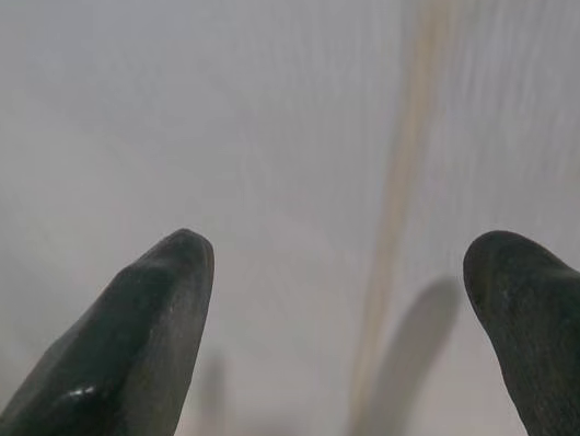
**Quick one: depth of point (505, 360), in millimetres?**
roughly 86 millimetres

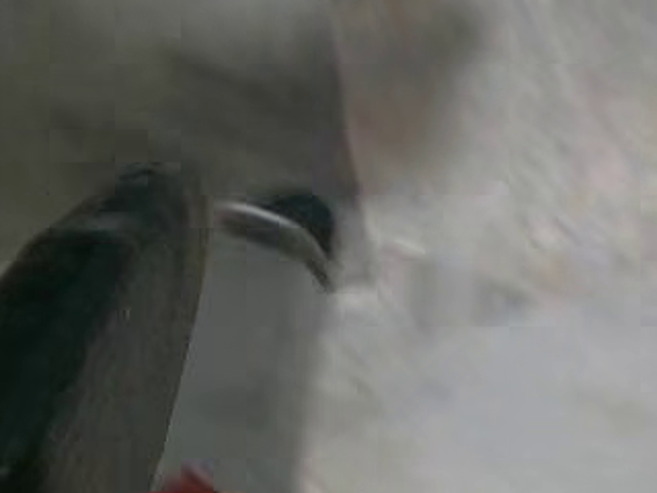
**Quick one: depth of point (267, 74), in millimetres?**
roughly 598 millimetres

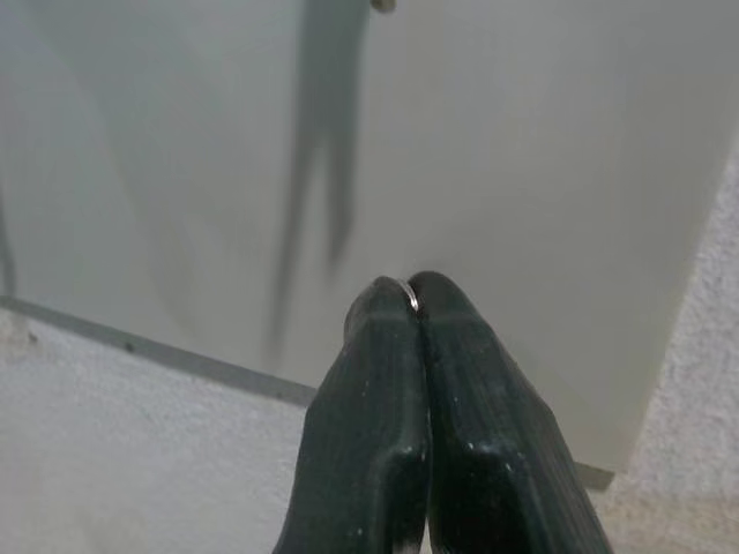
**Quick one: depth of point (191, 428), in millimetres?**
roughly 161 millimetres

